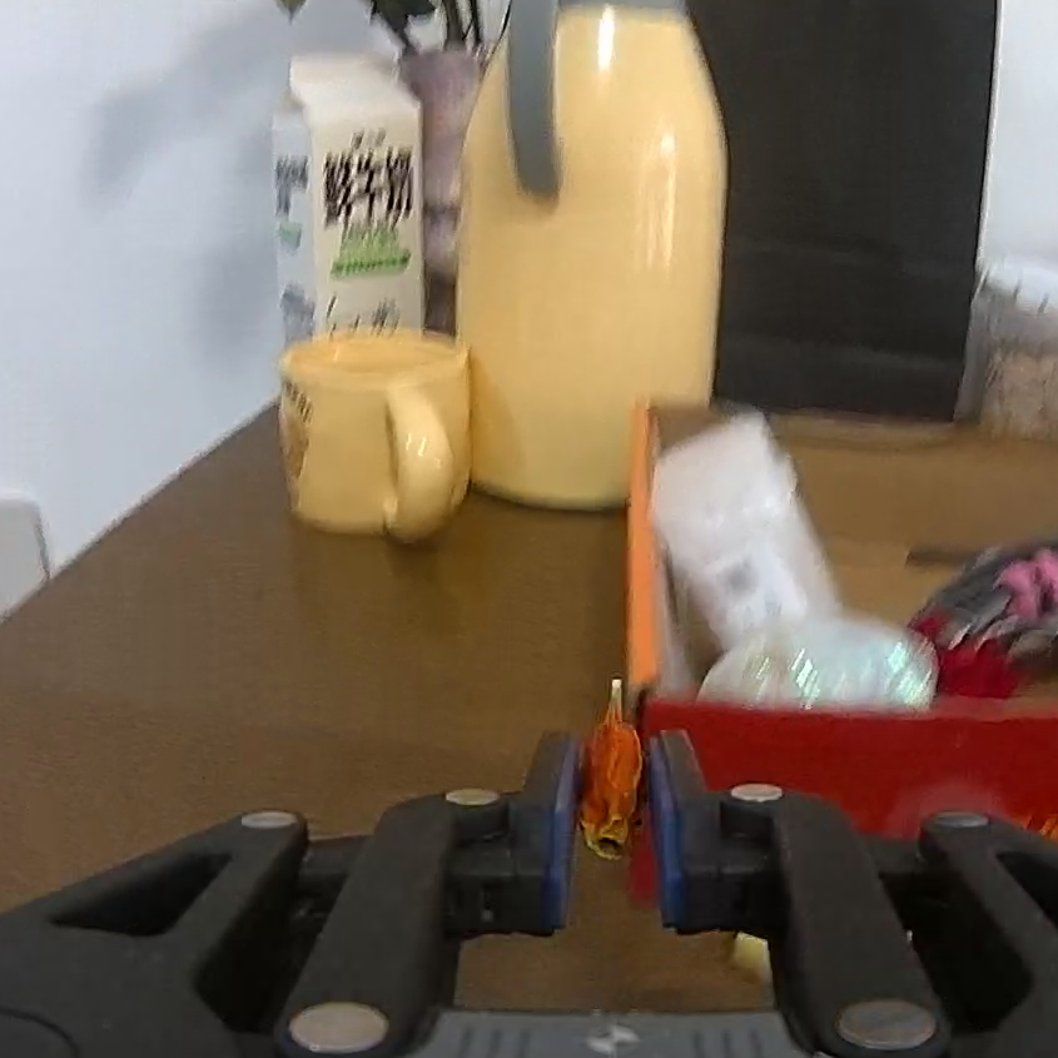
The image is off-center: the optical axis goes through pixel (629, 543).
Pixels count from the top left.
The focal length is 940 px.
Using a camera-centered coordinate system with x right, y down, z forward, where is the yellow mug, in mm?
Answer:
[-109, -53, 415]
Give the position of the yellow thermos jug in the camera frame (x right, y down, z forward), in mm.
Answer:
[-8, -176, 412]
